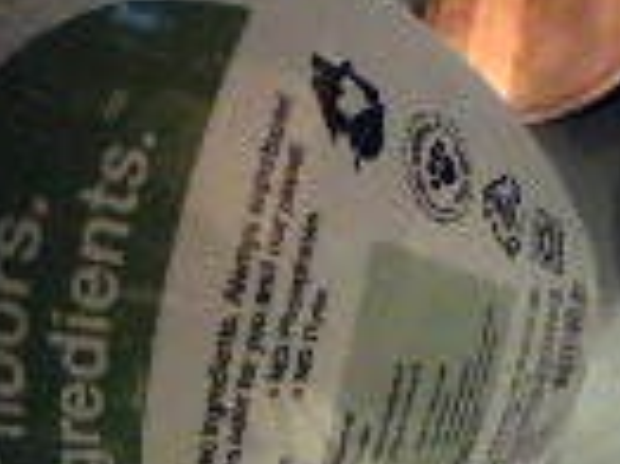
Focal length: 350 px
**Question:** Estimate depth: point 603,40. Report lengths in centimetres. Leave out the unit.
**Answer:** 18.1

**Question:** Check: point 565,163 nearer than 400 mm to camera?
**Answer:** Yes.

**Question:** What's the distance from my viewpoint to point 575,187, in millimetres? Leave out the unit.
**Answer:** 221

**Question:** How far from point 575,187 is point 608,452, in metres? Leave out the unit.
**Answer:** 0.203

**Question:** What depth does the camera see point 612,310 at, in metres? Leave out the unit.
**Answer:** 0.181

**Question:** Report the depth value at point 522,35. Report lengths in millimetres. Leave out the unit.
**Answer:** 245

